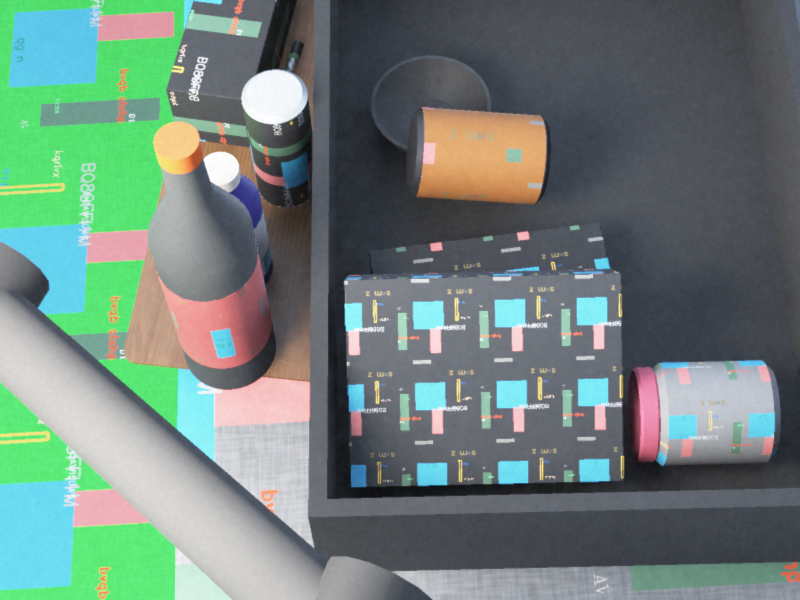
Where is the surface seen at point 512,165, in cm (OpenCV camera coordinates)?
(9.1, -10.9, 125.2)

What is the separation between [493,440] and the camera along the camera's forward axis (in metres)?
1.156

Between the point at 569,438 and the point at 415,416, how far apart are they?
11.6 cm

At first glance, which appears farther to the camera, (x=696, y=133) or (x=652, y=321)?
(x=696, y=133)

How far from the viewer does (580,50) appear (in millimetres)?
1410

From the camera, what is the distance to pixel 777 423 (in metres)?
1.155

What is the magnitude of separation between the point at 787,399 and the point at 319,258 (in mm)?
394

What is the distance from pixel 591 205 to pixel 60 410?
0.549m

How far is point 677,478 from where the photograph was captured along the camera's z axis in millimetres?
1208

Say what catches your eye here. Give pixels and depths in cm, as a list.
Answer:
- box [484, 377]: 115.2 cm
- jar [704, 413]: 115.2 cm

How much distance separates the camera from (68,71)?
2.299 meters

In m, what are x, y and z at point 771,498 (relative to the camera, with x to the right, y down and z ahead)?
(0.259, 0.138, 1.075)

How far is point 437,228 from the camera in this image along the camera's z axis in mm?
1322

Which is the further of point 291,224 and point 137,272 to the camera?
point 137,272

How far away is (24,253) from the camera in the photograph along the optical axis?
215.0 cm

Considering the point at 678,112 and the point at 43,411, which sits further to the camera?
the point at 678,112

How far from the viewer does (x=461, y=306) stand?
3.764 feet

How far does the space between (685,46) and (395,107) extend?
27.4 cm
